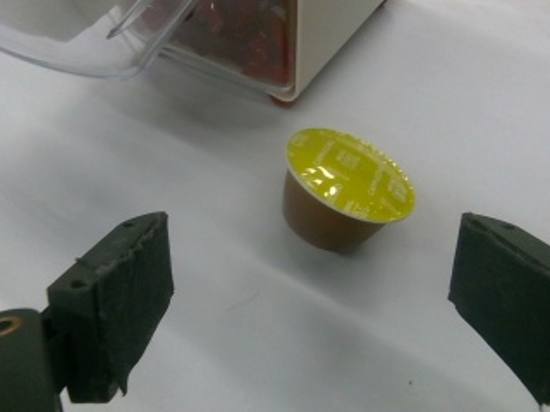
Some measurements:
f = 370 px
viewer distance to the spot at pixel (33, 143): 20.4 cm
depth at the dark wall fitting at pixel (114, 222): can't see any dark wall fitting
depth of the yellow-lidded capsule: 13.4 cm
pixel of the white tabletop: (514, 103)
the spot at pixel (258, 277) ↔ the spot at pixel (88, 141) distance: 12.4 cm
